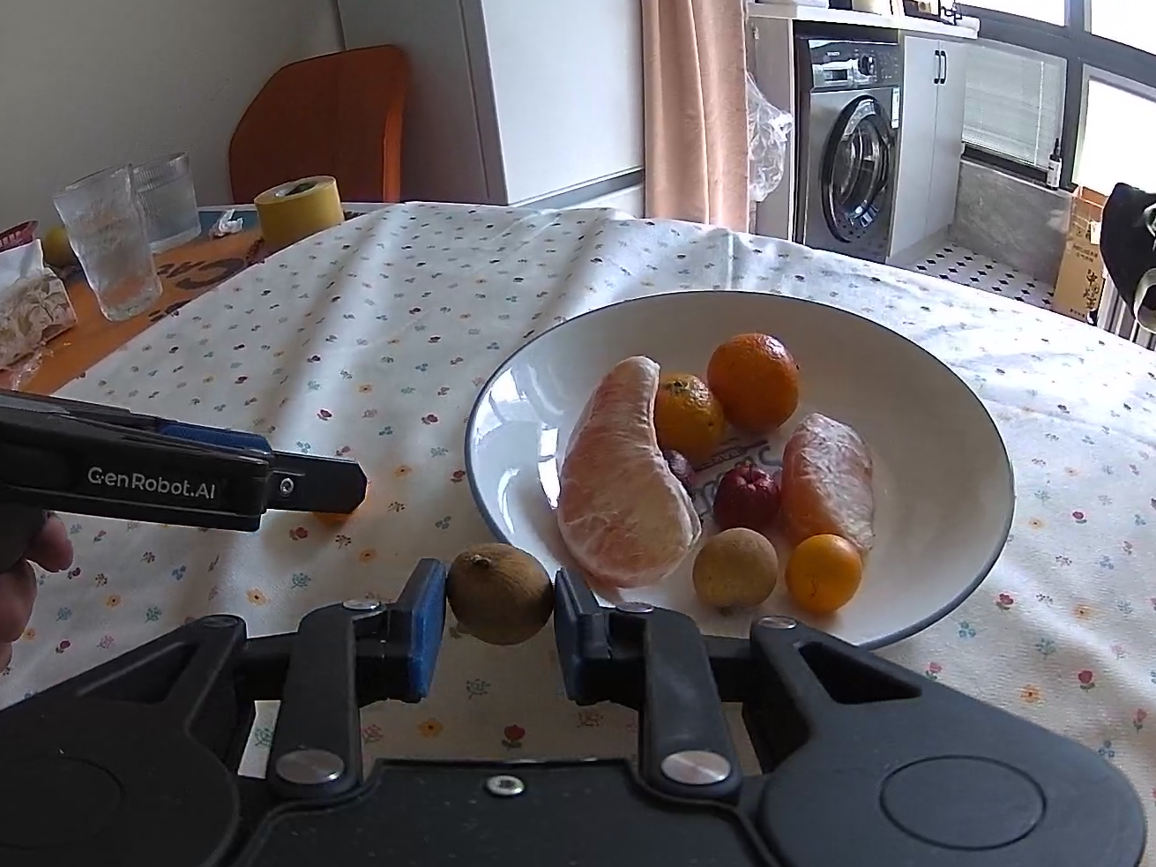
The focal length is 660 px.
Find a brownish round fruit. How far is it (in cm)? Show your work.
Location: (496, 586)
Endpoints: (499, 543), (499, 644)
Size in the image = 644 − 543 = 101 px
True size ≈ 2.0 cm
Distance = focal length × true size ÷ size in the image = 660 × 2.0 ÷ 101 = 13.1 cm
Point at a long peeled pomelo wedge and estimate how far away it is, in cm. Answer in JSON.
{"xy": [629, 523], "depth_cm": 20.3}
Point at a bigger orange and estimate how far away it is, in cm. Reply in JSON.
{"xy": [751, 372], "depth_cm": 25.0}
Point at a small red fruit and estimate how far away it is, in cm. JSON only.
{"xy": [747, 496], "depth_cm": 21.9}
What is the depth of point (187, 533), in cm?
27.0
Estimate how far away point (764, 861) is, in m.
0.043
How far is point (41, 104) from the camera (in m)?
0.945
